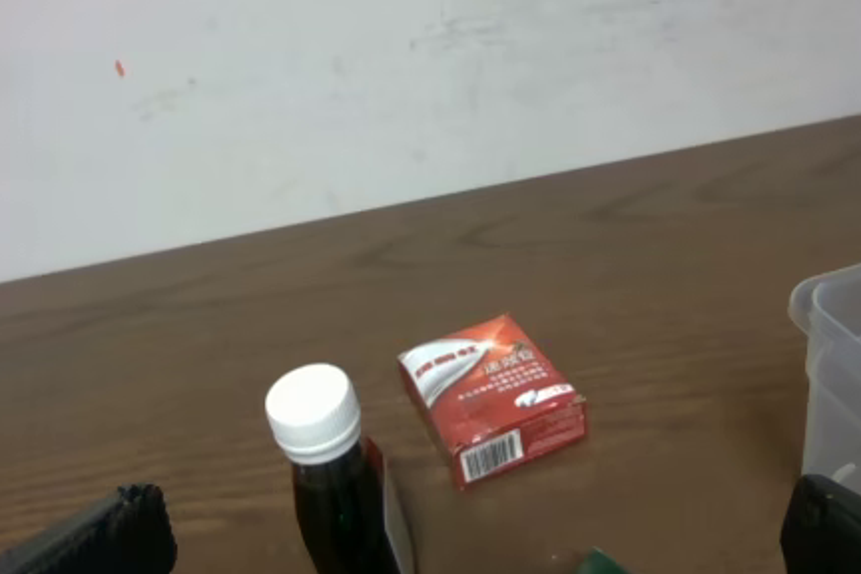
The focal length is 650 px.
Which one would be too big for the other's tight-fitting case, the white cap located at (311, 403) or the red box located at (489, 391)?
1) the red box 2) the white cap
1
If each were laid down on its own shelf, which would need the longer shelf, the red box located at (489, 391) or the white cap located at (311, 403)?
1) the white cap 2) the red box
2
